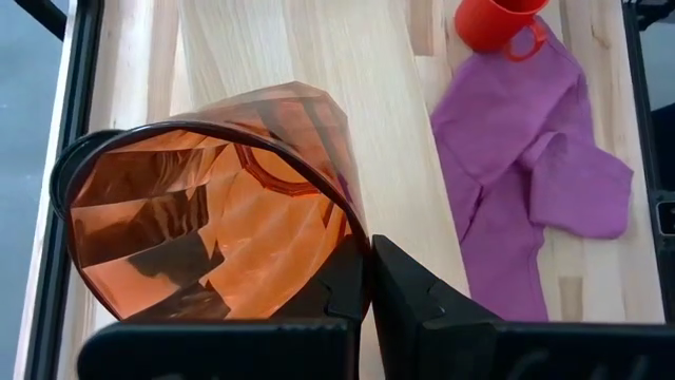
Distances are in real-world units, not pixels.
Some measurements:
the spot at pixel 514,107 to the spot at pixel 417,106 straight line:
22.9 cm.
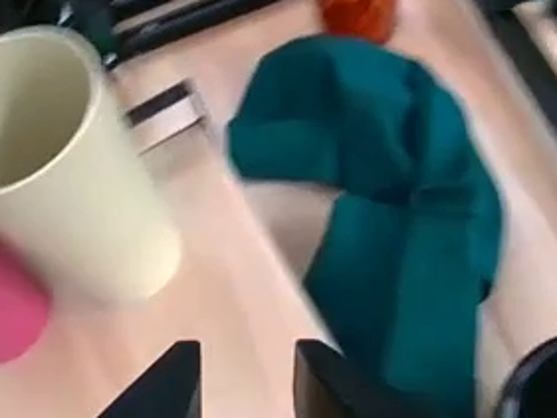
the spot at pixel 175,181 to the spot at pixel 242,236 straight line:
5.5 cm.
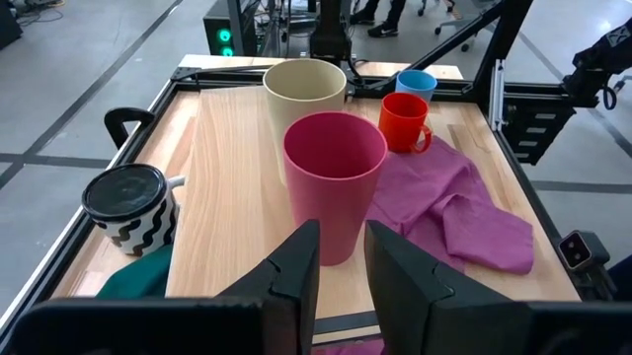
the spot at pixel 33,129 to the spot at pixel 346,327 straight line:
254.1 cm.
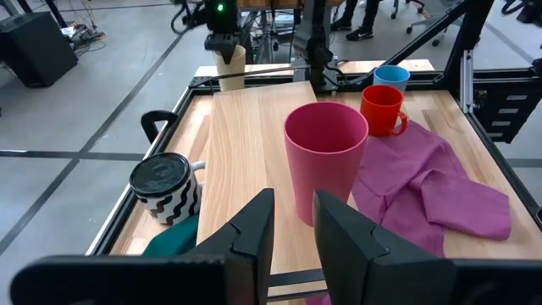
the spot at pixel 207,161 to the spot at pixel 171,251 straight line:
14.5 cm.
